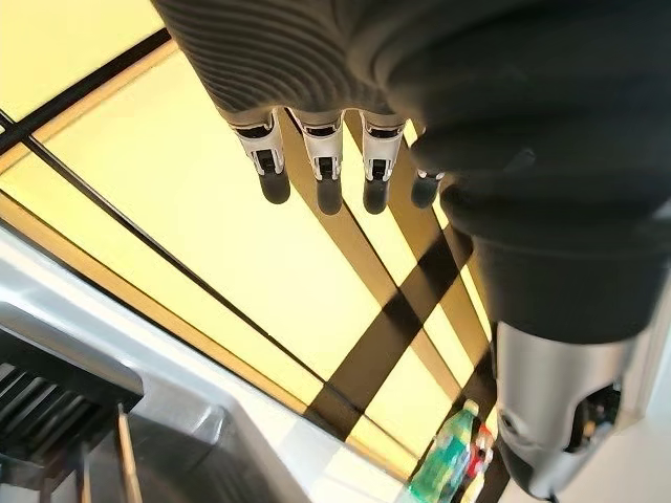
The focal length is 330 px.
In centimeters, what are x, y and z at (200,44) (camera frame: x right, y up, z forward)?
(-2.9, 4.7, 6.8)

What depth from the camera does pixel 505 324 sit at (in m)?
0.071

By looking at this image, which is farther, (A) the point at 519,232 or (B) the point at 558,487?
(B) the point at 558,487

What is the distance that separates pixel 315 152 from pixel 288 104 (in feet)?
0.220

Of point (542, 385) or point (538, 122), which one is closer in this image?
point (538, 122)

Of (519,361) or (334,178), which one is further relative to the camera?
(334,178)

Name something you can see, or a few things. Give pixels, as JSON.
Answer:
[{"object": "green bottle", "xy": [447, 472]}]

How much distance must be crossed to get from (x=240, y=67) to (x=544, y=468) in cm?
12.2

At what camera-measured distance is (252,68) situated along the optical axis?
71 millimetres

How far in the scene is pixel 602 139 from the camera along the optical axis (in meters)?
0.046

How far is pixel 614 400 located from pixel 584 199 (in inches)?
2.09

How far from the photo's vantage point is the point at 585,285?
2.25 inches

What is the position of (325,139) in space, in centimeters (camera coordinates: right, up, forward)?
(-0.7, 5.6, 14.0)

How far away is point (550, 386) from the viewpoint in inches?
2.78

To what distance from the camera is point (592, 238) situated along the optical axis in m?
0.052

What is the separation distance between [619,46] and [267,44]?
5.7 cm

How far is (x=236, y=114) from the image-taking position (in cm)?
8.9

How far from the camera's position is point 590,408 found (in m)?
0.075
